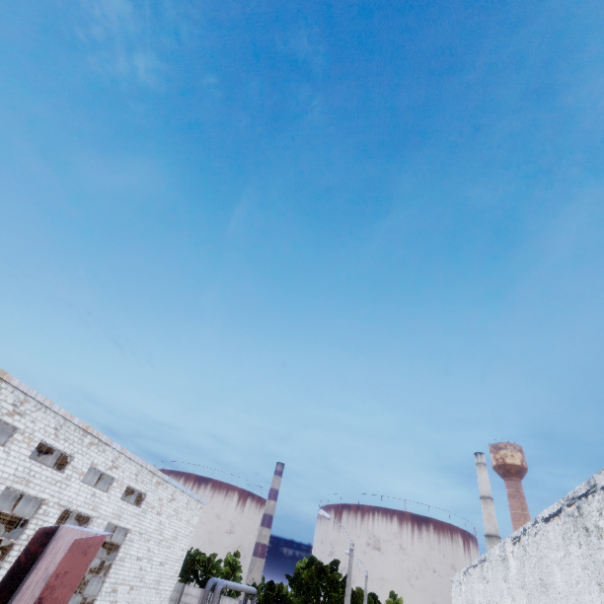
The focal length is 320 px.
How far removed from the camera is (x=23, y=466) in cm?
1826

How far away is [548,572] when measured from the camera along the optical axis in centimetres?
610

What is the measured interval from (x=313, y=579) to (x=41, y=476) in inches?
1557

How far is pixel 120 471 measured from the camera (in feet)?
81.1

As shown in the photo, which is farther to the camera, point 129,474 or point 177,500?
point 177,500

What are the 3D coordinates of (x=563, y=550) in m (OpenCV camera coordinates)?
(4.72, 4.50, 5.59)

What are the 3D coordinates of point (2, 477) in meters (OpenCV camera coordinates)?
(-16.28, 9.58, 17.30)

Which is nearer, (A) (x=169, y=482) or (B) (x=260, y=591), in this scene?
(A) (x=169, y=482)

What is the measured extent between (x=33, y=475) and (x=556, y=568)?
24.9 meters

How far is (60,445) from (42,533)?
18227 mm

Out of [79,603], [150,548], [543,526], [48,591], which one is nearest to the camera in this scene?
[48,591]

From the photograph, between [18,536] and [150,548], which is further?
[150,548]

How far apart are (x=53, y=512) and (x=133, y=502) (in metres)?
9.19

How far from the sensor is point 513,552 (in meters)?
7.86

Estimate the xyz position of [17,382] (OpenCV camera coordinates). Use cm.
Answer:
(-1584, 453, 1776)

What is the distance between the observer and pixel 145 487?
89.1 feet

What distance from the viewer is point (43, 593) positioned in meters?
3.84

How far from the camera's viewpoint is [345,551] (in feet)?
109

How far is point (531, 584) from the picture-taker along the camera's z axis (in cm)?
683

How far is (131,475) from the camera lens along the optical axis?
2572 centimetres

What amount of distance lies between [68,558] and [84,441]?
2228 centimetres

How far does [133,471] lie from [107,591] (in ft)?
26.8

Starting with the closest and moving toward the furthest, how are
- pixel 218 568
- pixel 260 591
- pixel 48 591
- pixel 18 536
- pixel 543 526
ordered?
pixel 48 591 < pixel 543 526 < pixel 18 536 < pixel 260 591 < pixel 218 568
